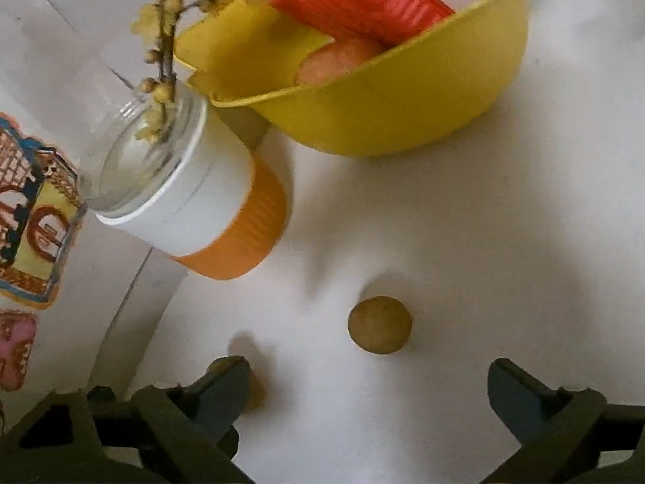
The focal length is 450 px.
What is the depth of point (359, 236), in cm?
24.6
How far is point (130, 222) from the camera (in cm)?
19.4
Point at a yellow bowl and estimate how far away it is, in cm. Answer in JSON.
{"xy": [431, 84], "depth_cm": 18.1}
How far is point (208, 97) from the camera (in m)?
0.20
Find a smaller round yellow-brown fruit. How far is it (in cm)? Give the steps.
Pixel: (379, 325)
Endpoints: (347, 325), (412, 325)
Size in the image = 412 - 347 = 65 px
Physical size ≈ 2.9 cm
Distance = focal length * physical size / size in the image = 450 * 2.9 / 65 = 20.1 cm
